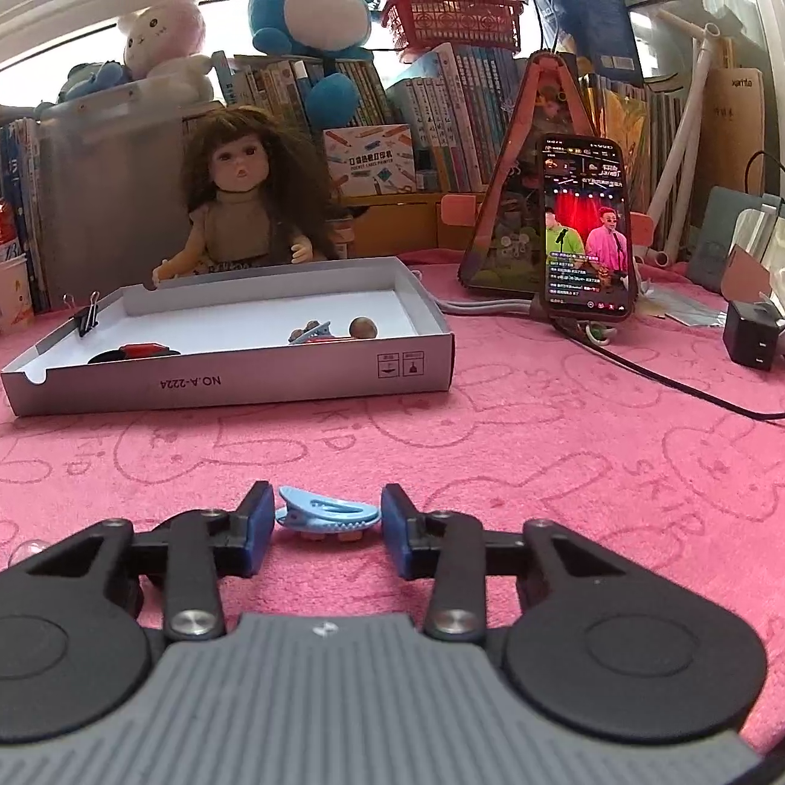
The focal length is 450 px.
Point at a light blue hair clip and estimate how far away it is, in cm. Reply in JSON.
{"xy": [329, 518], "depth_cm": 14.8}
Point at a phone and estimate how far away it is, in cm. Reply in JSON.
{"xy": [587, 230], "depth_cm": 30.9}
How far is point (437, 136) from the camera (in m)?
0.538
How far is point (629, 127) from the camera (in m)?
0.475
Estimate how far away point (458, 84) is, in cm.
51.8
